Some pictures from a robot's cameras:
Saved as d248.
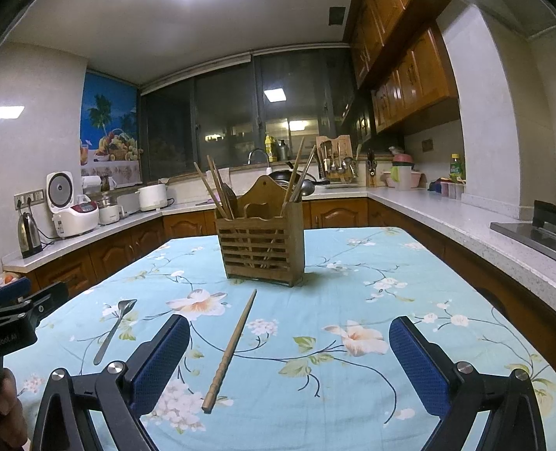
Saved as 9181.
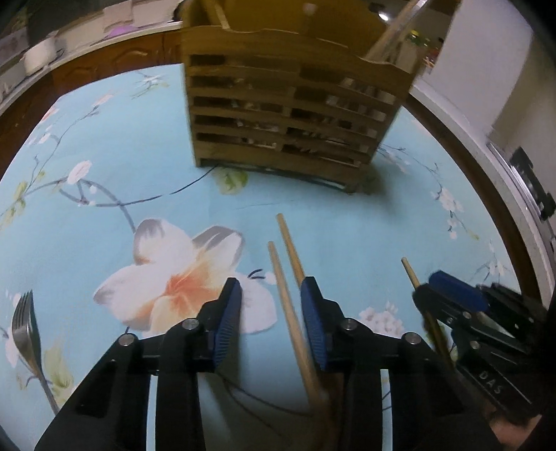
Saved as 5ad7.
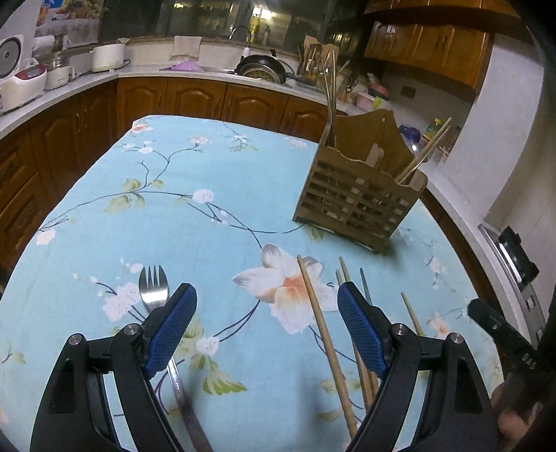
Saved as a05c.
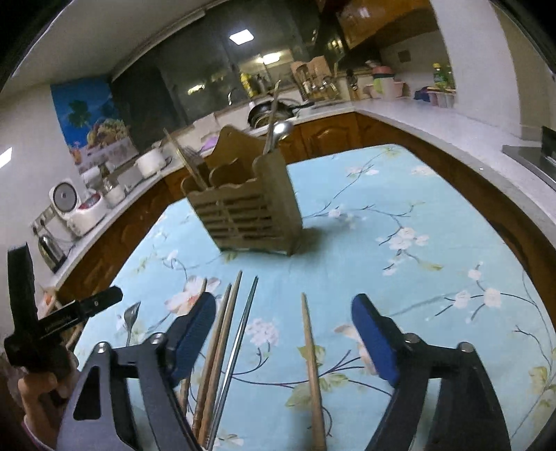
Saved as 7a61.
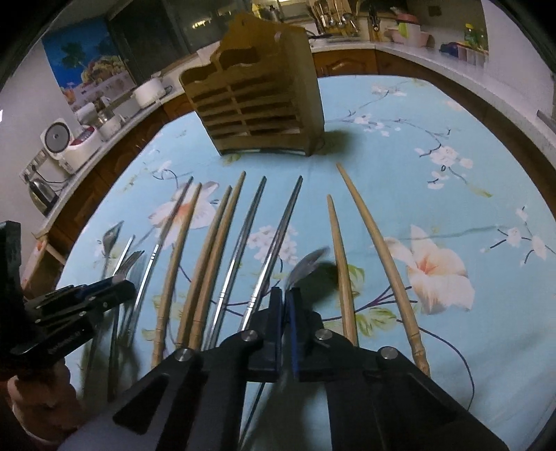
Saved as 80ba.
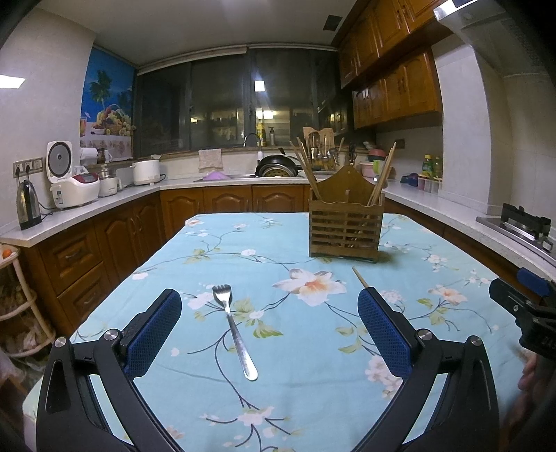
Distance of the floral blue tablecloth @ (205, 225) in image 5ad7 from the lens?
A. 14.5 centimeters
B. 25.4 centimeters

B

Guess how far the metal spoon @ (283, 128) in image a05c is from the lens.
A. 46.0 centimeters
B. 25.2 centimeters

B

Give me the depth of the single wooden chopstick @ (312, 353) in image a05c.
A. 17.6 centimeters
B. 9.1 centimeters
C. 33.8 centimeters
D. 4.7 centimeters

A

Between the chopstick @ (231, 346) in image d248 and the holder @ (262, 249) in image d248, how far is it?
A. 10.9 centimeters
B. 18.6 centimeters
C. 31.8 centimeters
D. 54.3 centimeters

B

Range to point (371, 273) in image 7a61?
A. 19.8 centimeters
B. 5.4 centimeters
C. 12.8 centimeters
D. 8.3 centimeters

C

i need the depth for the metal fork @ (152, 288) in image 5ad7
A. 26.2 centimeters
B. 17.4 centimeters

B

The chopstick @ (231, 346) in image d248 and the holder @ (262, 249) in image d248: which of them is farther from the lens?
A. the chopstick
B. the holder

B

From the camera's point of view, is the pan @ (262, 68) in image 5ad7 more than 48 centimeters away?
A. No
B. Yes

B

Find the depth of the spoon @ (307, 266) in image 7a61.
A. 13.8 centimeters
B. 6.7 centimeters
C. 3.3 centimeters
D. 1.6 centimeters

A

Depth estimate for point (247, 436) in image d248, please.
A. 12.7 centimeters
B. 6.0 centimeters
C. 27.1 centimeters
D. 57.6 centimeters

A

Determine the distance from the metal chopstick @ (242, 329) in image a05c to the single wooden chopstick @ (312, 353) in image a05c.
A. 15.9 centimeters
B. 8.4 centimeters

B

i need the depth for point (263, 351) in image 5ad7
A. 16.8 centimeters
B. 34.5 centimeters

A

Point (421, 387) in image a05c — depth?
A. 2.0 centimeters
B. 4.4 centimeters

B

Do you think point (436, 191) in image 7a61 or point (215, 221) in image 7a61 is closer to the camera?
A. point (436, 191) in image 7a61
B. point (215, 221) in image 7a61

A

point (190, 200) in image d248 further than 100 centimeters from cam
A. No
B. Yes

B

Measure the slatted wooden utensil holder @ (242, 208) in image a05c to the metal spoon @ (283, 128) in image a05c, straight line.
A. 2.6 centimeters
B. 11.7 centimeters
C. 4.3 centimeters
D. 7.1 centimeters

B

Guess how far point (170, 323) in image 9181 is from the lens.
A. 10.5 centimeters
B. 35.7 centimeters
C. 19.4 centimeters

A

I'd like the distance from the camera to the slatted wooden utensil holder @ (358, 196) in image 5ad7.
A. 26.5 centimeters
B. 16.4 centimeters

A

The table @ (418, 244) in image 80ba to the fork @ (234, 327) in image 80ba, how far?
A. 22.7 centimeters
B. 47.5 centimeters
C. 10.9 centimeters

B

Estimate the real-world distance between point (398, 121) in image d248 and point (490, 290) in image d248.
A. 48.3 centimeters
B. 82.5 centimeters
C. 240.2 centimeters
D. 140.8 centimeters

D

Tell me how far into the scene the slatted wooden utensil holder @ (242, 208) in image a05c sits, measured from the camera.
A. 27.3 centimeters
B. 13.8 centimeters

A

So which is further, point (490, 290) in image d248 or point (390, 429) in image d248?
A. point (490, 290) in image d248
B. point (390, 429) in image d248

A

